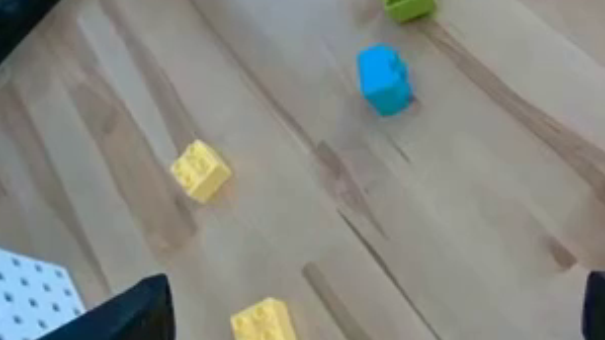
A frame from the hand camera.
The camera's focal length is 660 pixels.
Pixel (183, 298) vs pixel (504, 134): is the first one nearer the camera? No
Give me the depth of pixel (160, 268). Roughly 485 millimetres
Estimate depth: pixel (35, 75). Roughly 646 millimetres
From this vantage point, how far off is pixel (156, 328)? Roughly 95 millimetres
